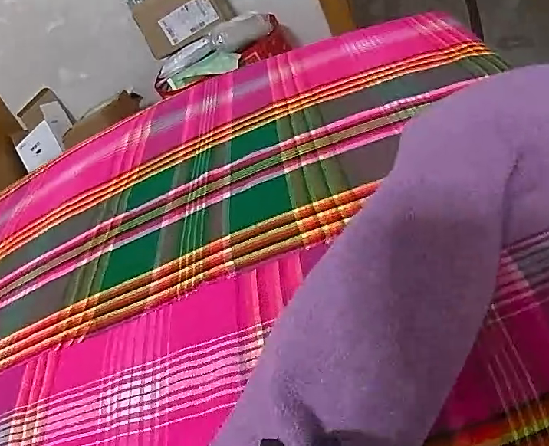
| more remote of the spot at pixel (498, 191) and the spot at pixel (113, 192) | spot at pixel (113, 192) |
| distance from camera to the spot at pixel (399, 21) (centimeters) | 40.4 |
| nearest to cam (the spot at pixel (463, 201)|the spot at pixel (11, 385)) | spot at pixel (463, 201) |
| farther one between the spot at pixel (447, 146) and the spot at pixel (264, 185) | spot at pixel (264, 185) |
